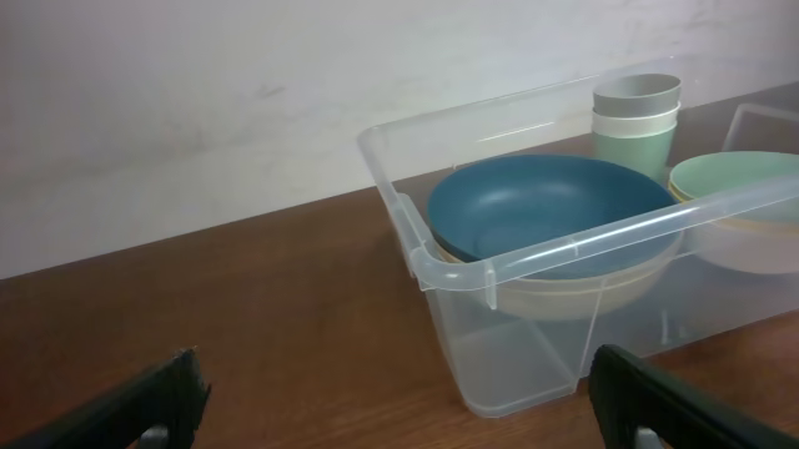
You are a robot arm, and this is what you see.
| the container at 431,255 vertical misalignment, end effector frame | down 3 centimetres |
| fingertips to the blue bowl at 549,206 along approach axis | 31 centimetres |
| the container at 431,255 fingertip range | 11 centimetres |
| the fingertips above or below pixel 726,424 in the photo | above |
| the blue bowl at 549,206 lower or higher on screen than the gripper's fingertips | higher |
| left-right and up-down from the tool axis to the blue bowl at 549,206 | right 15 centimetres, down 9 centimetres |
